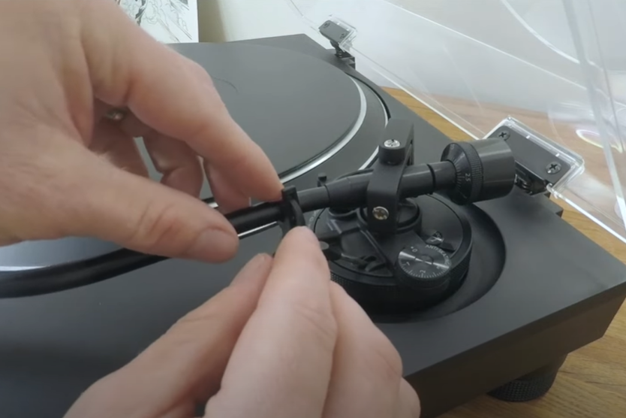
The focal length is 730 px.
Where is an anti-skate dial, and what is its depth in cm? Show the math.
Position in the image: (422, 267)
Endpoints: (396, 265), (450, 268)
Apparent size = sqrt((450 - 396)**2 + (268 - 265)**2) = 54 px
Real size ~ 3.0 cm
Distance from the camera = focal length * real size / apparent size = 730 * 3.0 / 54 = 40.6 cm
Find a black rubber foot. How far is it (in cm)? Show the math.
Position in the image: (530, 384)
Endpoints: (495, 398), (565, 359)
Apparent size = sqrt((565 - 495)**2 + (398 - 359)**2) = 80 px
Real size ~ 5.3 cm
Distance from the camera = focal length * real size / apparent size = 730 * 5.3 / 80 = 48.4 cm
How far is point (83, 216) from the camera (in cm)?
35.1
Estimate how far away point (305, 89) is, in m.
0.640
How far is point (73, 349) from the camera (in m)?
0.397
